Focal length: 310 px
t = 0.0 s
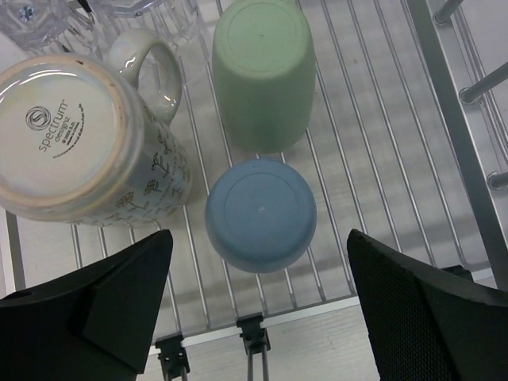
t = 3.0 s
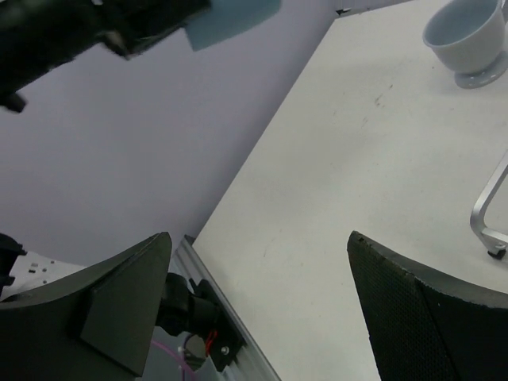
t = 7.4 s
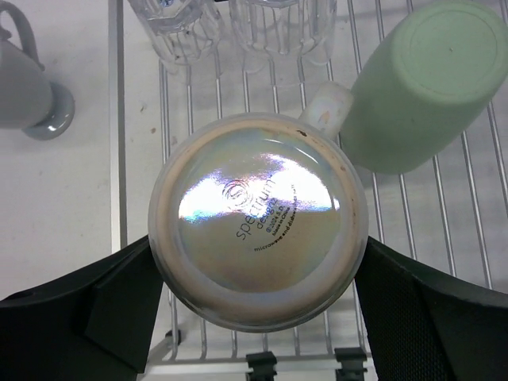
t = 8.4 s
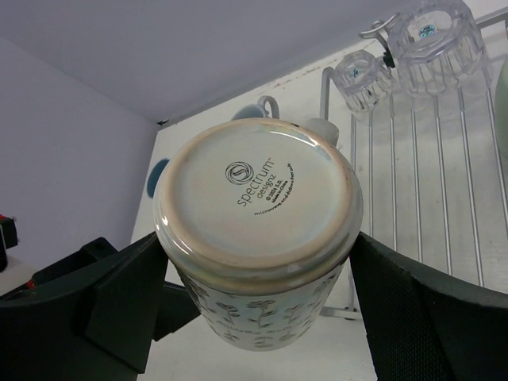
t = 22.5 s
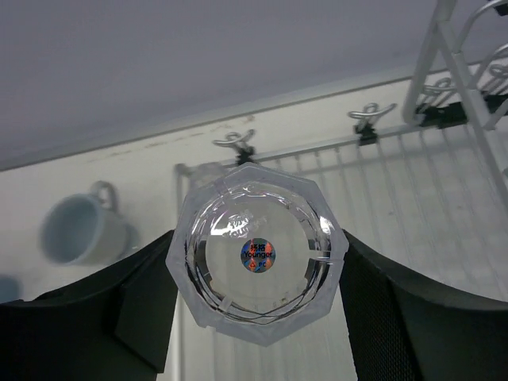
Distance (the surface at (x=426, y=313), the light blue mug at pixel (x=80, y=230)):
16.7 inches
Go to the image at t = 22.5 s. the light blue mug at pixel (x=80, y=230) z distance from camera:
15.5 inches
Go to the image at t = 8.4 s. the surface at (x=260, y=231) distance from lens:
4.4 inches
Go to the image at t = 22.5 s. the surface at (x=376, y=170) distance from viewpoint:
15.6 inches
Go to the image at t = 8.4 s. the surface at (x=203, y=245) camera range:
4.2 inches
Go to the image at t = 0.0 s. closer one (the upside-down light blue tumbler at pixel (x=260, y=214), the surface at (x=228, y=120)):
the upside-down light blue tumbler at pixel (x=260, y=214)
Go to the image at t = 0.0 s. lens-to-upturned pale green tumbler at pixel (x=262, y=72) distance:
6.5 inches
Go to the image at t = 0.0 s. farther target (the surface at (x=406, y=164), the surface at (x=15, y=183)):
the surface at (x=406, y=164)
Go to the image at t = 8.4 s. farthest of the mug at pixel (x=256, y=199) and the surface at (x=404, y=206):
the surface at (x=404, y=206)
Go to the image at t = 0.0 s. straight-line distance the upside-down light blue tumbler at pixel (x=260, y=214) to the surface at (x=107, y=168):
3.0 inches
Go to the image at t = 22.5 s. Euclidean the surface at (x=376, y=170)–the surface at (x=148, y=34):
12.8 inches
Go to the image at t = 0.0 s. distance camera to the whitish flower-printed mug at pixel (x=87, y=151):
5.8 inches
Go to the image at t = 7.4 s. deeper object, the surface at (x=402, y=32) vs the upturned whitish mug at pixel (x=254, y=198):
the surface at (x=402, y=32)
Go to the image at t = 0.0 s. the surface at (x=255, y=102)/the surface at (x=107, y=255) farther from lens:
the surface at (x=107, y=255)
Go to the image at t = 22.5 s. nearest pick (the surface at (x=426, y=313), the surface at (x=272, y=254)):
the surface at (x=426, y=313)
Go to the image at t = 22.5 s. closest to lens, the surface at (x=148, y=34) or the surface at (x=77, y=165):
the surface at (x=148, y=34)
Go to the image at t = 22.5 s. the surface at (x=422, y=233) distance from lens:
14.1 inches
